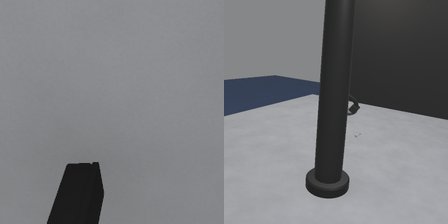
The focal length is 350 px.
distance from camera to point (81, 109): 3.8 inches
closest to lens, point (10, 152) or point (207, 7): Point (207, 7)
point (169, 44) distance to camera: 3.2 inches
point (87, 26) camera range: 3.2 inches
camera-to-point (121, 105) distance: 3.7 inches
